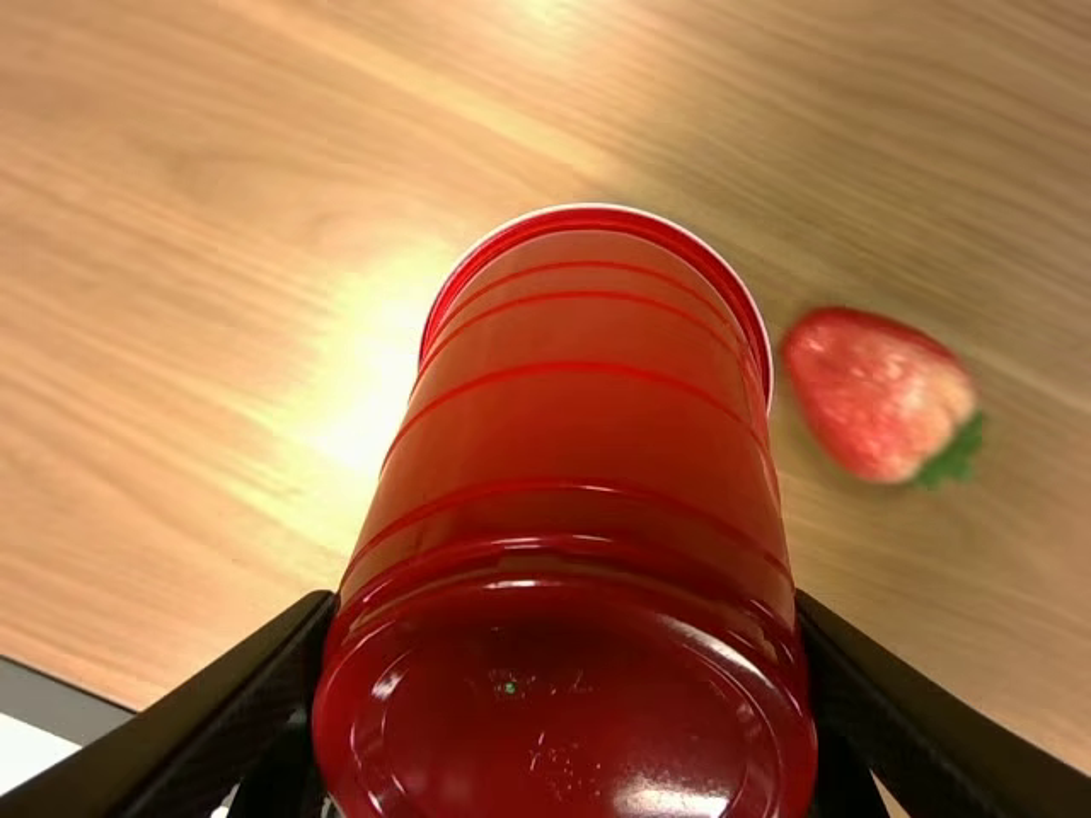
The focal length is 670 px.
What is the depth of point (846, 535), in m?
0.305
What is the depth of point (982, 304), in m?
0.278
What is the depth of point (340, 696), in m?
0.074
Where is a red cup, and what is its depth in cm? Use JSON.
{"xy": [580, 544], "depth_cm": 7.1}
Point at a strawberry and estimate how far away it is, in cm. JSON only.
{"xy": [878, 394], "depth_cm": 24.4}
